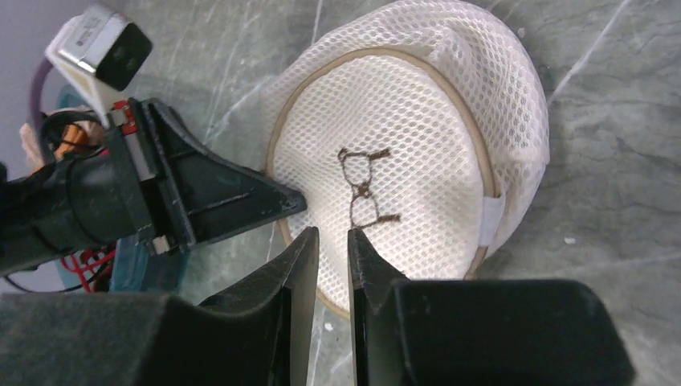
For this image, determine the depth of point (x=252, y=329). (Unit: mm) 47
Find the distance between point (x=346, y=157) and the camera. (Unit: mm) 217
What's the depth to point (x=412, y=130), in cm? 18.6
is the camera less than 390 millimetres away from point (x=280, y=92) yep
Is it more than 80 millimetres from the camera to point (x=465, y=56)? yep
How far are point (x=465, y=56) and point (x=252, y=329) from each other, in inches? 6.7
